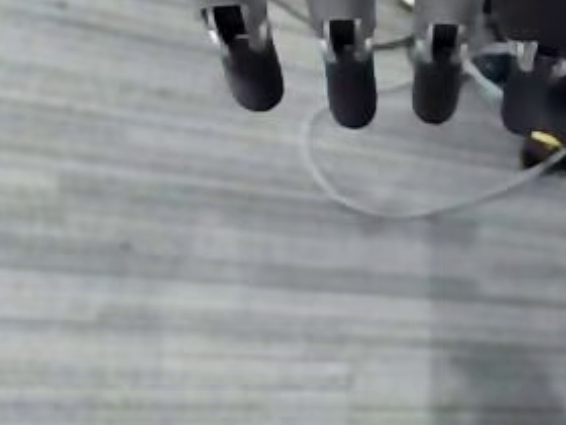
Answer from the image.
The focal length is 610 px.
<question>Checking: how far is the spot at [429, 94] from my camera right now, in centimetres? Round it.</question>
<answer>Roughly 18cm.</answer>
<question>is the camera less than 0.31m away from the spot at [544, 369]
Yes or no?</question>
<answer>No.</answer>
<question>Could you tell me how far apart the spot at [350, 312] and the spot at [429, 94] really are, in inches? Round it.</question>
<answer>Roughly 19in.</answer>
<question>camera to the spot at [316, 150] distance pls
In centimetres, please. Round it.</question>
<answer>Roughly 70cm.</answer>
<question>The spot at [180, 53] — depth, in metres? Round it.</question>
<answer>Roughly 0.71m.</answer>
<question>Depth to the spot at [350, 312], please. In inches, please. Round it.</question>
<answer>Roughly 25in.</answer>
